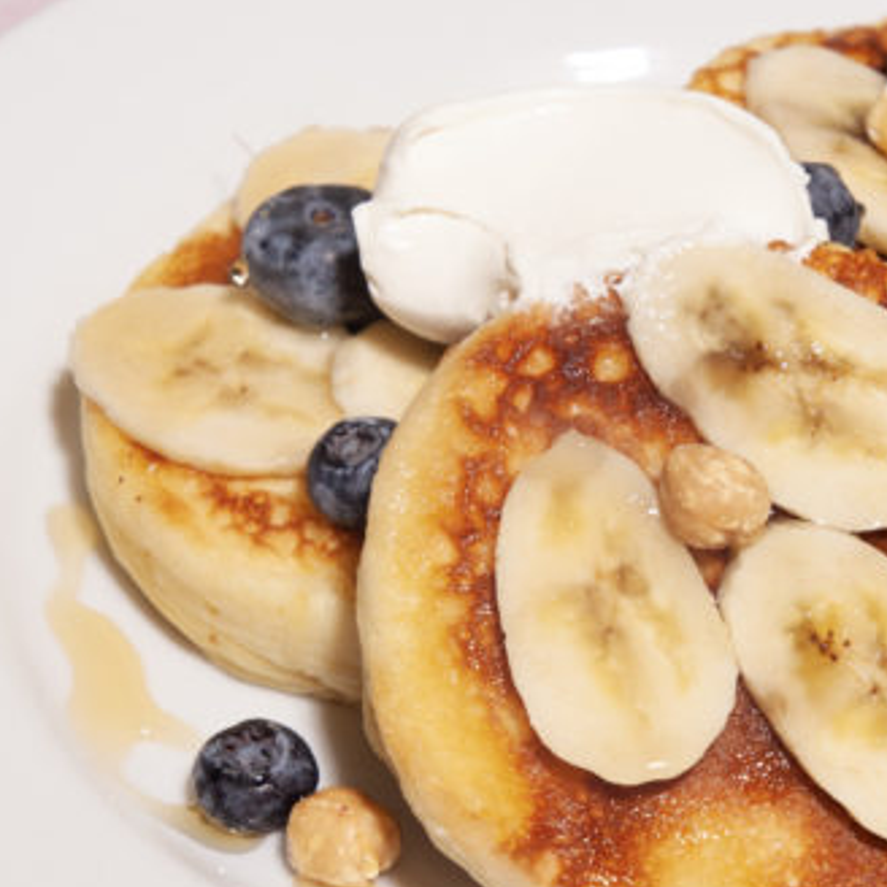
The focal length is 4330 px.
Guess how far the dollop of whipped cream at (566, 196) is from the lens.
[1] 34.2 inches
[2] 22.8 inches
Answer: 2
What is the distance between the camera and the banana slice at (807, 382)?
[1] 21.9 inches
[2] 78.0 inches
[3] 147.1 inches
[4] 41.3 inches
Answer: 1
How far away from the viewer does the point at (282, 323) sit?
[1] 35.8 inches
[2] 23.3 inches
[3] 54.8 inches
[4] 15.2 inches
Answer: 2
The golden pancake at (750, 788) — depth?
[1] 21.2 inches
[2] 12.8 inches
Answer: 1
